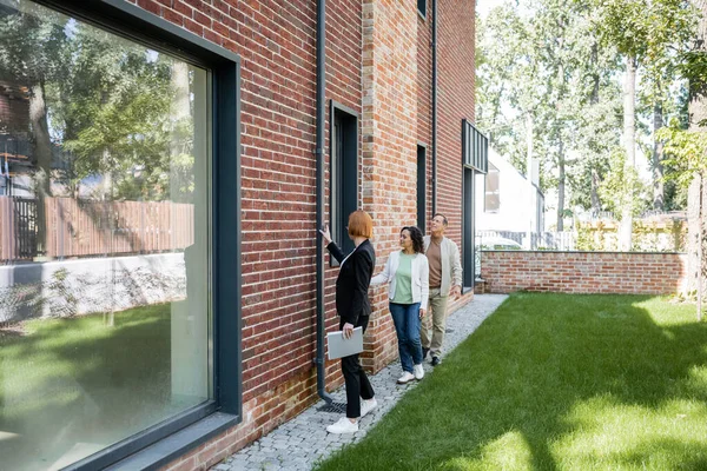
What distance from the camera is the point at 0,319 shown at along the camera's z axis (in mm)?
3254

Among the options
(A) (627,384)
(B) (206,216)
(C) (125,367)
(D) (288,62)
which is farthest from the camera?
(A) (627,384)

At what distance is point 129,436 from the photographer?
4109 millimetres

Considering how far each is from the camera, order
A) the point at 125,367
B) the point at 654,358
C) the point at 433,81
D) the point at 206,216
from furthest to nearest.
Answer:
1. the point at 433,81
2. the point at 654,358
3. the point at 206,216
4. the point at 125,367

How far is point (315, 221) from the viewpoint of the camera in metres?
6.55

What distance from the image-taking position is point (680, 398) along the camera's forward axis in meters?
6.43

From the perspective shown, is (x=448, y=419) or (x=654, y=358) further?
(x=654, y=358)

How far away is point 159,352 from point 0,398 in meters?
1.28

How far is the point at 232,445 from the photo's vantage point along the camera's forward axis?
4988 mm

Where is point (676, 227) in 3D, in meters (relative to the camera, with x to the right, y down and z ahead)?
(9.57, -0.23, 19.83)

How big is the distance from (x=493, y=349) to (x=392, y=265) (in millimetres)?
2693

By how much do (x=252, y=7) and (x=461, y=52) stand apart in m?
10.1

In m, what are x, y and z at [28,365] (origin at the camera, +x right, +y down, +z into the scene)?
(-1.66, 0.67, 3.43)

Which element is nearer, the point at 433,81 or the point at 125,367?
the point at 125,367

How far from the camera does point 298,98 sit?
6.12m

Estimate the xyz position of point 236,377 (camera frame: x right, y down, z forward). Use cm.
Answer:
(-87, 105, 495)

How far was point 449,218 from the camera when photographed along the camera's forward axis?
13.4m

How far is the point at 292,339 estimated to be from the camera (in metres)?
5.97

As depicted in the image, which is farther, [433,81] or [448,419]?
[433,81]

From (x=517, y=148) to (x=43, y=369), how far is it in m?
40.5

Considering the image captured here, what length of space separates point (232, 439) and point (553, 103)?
34.8 metres

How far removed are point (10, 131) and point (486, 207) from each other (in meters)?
40.1

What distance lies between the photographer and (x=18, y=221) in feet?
11.1
